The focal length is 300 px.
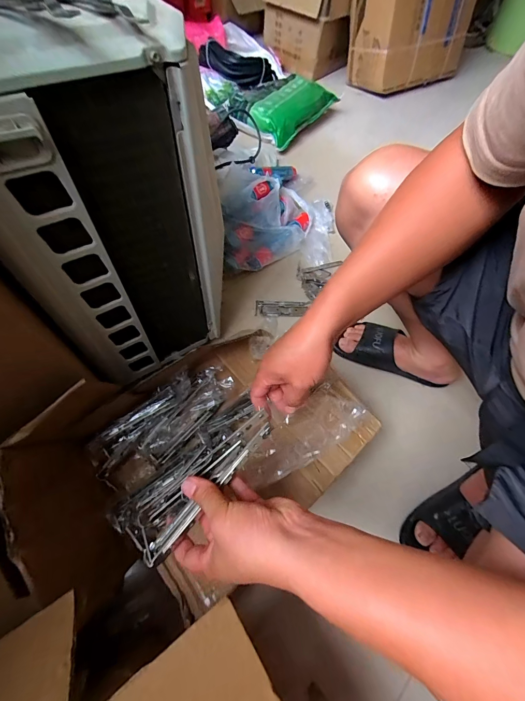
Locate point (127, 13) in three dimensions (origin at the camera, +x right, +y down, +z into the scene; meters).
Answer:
(-0.125, -0.310, 0.277)

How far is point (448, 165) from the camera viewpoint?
303 mm

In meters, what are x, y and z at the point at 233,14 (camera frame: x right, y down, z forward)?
(-0.158, -1.851, 1.661)

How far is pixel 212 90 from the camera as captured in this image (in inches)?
48.03

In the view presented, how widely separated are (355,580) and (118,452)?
48.1 cm

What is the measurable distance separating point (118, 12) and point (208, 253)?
0.31m

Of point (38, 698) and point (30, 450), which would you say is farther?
point (30, 450)

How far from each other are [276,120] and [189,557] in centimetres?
139.1

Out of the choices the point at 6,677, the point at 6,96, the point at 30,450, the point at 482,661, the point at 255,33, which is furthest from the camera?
the point at 255,33

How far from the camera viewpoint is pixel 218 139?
0.84 meters

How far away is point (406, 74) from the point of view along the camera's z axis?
145.2cm

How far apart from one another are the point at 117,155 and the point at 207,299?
310 millimetres

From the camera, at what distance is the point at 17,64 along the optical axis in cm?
25.2

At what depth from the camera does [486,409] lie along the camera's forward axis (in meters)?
0.46

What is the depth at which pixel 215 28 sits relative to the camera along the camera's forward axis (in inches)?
57.74

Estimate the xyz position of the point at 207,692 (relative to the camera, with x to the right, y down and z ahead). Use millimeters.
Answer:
(-50, 310, 273)

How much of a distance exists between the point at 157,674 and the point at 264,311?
650 millimetres

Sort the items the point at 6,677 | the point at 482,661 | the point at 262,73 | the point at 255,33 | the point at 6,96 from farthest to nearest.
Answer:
1. the point at 255,33
2. the point at 262,73
3. the point at 6,677
4. the point at 6,96
5. the point at 482,661

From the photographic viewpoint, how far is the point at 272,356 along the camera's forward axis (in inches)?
15.13

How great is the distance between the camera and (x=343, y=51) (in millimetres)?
1541

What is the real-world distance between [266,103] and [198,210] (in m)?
1.03

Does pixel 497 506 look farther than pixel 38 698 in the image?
Yes

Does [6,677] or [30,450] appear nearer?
[6,677]
